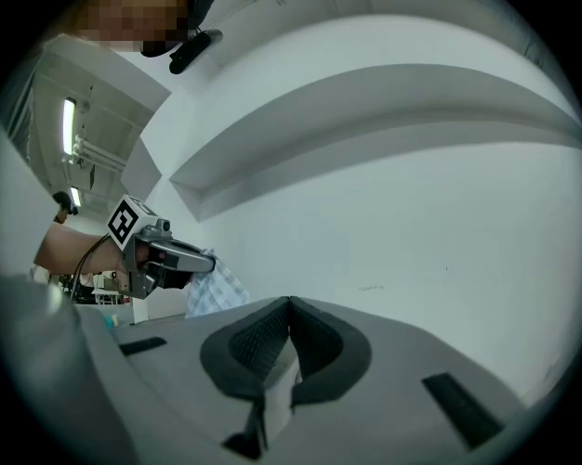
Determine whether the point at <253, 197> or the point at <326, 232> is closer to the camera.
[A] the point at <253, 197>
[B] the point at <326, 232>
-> [B] the point at <326, 232>
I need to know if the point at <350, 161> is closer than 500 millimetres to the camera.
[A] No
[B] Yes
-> [B] Yes
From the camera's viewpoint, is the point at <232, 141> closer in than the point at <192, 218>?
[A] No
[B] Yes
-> [B] Yes
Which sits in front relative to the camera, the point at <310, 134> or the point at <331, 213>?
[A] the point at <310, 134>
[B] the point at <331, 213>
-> [B] the point at <331, 213>
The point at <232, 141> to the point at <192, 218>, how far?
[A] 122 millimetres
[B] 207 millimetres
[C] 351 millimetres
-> [C] 351 millimetres
